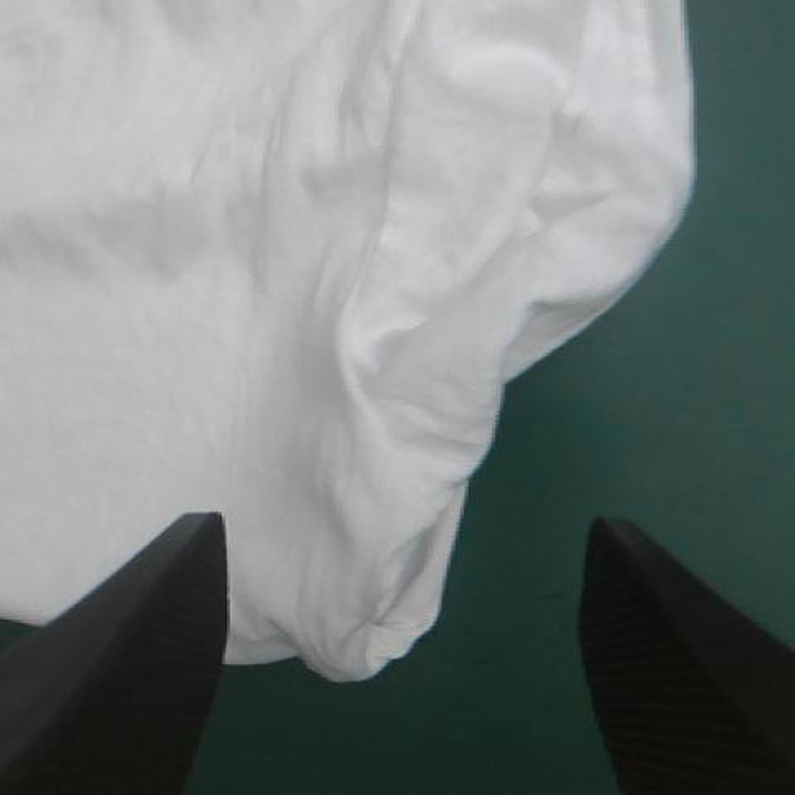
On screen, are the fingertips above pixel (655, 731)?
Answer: Yes.
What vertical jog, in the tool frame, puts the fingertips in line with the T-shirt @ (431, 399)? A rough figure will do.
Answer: Move the gripper 1 in down.
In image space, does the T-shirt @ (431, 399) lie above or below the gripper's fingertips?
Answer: In the picture, the T-shirt @ (431, 399) is above the gripper's fingertips.
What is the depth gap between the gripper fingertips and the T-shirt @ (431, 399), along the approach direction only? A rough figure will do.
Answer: Still 5 in.
